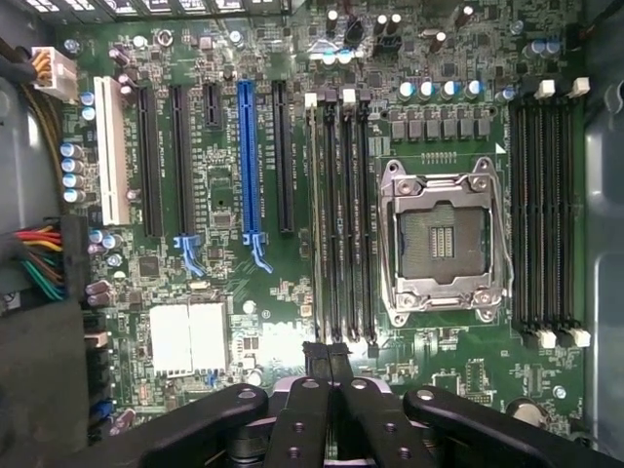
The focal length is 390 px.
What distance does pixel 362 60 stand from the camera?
0.23m

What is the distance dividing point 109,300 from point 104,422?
0.08 metres

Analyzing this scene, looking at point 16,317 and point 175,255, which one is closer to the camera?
point 16,317

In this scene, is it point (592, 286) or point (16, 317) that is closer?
point (16, 317)

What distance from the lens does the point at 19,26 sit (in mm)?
215

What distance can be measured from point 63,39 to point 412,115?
219mm

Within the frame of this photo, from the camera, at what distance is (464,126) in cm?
22.9

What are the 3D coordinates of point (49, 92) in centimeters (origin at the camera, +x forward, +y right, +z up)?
(21.7, -15.0, 8.4)

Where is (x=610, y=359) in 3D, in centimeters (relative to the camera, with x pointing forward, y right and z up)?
(22.6, 17.8, -7.2)

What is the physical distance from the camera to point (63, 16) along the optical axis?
0.22 metres

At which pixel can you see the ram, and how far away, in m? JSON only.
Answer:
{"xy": [318, 214], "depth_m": 0.237}

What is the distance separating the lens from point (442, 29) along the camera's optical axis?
23.3 centimetres

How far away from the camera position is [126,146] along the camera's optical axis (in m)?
0.23

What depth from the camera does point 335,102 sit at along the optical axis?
0.22 metres

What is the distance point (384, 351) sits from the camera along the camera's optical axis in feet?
0.80

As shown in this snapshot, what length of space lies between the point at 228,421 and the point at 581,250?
243 mm

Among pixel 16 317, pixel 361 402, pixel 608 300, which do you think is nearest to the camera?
pixel 361 402

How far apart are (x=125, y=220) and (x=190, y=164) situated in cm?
5.2
